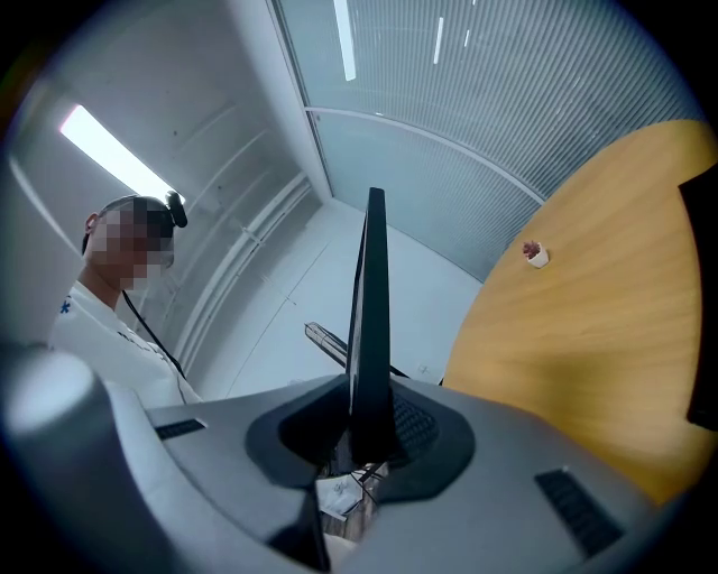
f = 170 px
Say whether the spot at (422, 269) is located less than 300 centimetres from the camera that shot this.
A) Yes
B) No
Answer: A
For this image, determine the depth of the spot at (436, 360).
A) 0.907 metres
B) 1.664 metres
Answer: B
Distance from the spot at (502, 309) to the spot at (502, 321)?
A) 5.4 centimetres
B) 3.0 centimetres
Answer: A
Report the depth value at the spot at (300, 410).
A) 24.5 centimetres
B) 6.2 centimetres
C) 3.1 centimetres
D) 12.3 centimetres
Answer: B
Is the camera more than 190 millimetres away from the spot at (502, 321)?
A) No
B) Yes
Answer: B
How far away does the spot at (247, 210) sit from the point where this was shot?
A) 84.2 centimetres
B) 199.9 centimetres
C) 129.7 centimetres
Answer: B
